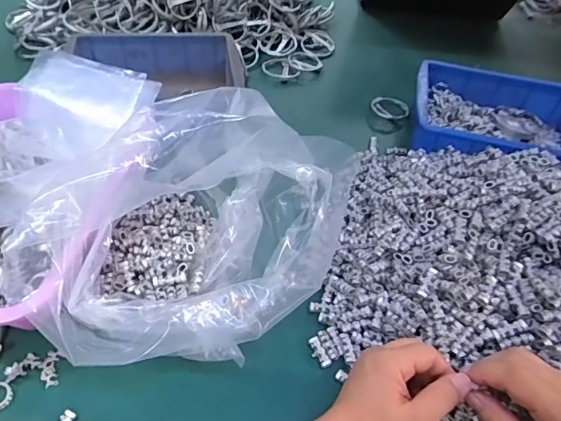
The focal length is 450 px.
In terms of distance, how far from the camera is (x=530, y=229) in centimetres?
46.8

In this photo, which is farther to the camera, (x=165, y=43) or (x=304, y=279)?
(x=165, y=43)

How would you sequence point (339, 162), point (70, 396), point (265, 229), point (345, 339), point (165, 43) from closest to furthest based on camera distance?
point (70, 396), point (345, 339), point (265, 229), point (339, 162), point (165, 43)

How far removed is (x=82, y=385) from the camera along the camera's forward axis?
39.5cm

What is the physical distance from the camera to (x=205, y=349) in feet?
1.31

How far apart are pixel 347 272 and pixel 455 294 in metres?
0.11

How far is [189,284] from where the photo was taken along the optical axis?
0.42 meters

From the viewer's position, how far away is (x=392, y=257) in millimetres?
475

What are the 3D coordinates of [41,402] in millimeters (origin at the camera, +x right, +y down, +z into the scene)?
(-206, 165, 384)

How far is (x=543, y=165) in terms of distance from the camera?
54.9 cm

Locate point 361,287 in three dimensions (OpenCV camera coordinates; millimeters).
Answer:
(82, 78, 466)

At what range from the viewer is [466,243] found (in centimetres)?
46.1

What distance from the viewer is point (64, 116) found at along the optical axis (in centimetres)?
54.2

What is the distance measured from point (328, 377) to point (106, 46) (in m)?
0.57

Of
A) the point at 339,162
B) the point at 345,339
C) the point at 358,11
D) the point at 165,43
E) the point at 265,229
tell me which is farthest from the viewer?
the point at 358,11

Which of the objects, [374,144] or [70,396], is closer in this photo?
[70,396]

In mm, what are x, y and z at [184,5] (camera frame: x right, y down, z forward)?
(-168, -358, 788)

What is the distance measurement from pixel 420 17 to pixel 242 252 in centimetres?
75.6

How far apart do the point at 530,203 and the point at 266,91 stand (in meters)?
0.43

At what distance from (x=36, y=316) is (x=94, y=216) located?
97 mm

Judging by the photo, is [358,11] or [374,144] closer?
[374,144]

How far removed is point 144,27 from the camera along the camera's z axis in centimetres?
77.2

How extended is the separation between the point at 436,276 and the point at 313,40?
54.0cm
